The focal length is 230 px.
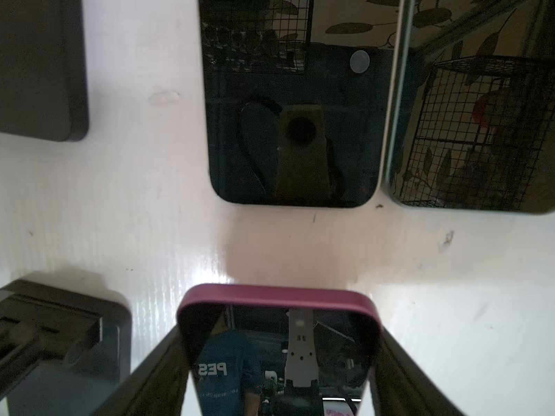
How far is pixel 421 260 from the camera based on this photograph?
108 millimetres

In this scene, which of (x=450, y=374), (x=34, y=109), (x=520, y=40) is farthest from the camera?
(x=450, y=374)

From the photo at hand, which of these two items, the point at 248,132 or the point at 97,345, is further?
the point at 97,345

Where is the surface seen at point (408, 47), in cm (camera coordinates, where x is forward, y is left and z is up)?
(8.0, -4.6, 5.3)

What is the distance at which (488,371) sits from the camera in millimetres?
121

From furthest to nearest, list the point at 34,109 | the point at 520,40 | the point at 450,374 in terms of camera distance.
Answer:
the point at 450,374
the point at 34,109
the point at 520,40

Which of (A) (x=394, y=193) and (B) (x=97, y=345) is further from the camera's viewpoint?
(B) (x=97, y=345)

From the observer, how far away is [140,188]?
0.363 ft

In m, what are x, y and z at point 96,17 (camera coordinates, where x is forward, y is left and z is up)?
(0.093, 0.073, 0.072)

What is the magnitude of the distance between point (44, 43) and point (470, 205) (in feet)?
0.59

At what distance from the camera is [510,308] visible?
0.365 feet

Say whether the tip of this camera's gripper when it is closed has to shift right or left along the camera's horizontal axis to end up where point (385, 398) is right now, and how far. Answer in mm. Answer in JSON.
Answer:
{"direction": "right", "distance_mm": 35}

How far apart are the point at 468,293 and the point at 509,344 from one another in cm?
3.6

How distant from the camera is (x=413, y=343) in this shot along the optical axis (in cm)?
12.0

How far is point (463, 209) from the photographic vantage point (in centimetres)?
9.5

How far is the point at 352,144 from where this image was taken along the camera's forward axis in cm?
9.1

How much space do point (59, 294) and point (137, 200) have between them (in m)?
0.07

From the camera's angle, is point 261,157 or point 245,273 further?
point 245,273

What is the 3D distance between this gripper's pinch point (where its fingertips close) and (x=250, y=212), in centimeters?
4.9

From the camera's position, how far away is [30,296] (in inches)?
4.80

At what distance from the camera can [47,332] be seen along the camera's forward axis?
11.1cm

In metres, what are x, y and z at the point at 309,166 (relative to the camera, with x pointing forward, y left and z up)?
(0.094, -0.013, 0.016)

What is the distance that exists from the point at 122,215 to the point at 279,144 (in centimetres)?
8.4

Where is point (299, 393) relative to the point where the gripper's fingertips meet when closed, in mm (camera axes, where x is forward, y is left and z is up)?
(4, -9, -24)

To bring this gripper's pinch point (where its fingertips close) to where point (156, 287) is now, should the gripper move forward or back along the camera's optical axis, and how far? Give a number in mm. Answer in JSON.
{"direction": "forward", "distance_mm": 28}

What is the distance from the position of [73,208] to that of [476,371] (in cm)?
21.9

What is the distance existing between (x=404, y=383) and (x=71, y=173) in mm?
153
